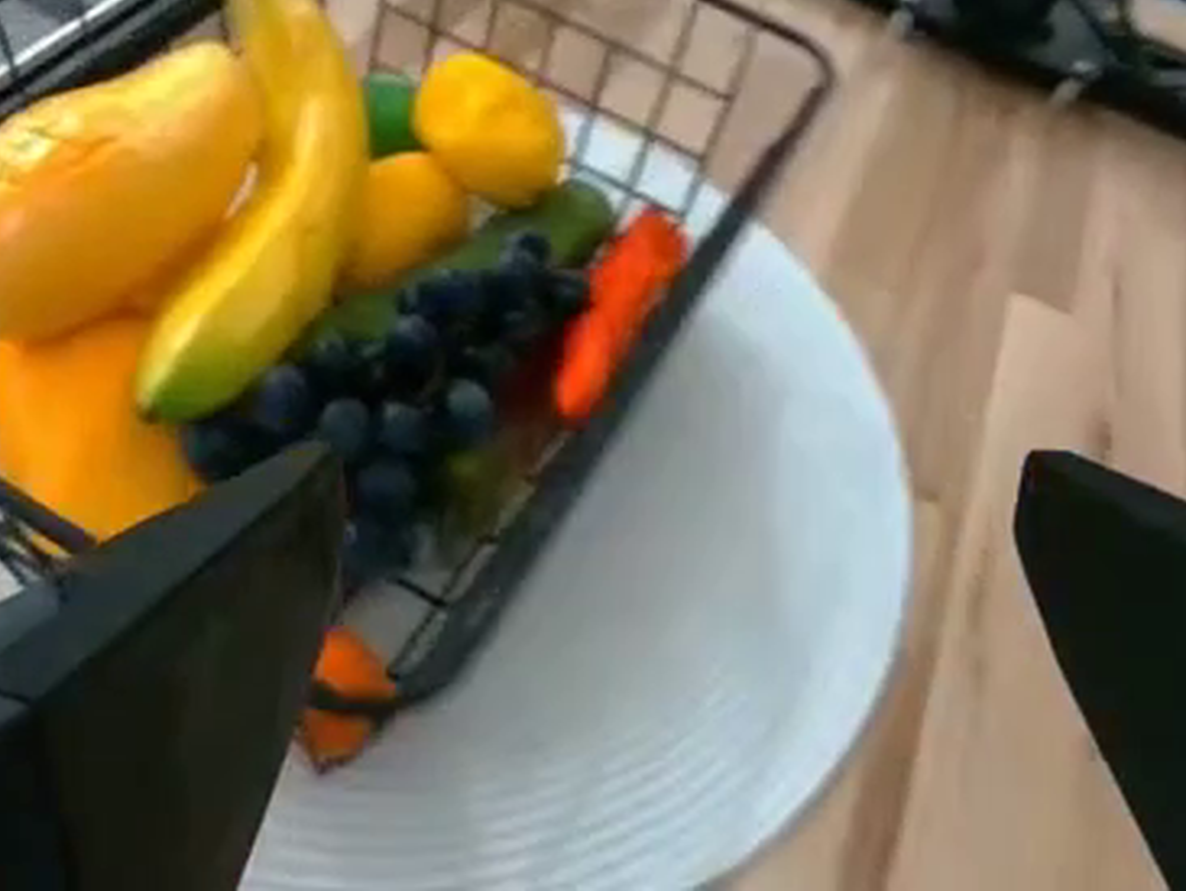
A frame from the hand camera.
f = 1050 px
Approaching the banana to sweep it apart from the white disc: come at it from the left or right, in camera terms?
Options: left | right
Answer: right
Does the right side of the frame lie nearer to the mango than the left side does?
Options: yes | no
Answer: no
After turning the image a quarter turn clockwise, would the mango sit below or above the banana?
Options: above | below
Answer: above
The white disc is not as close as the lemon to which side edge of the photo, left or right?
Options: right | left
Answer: left
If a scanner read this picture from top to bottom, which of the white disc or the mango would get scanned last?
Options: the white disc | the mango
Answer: the white disc
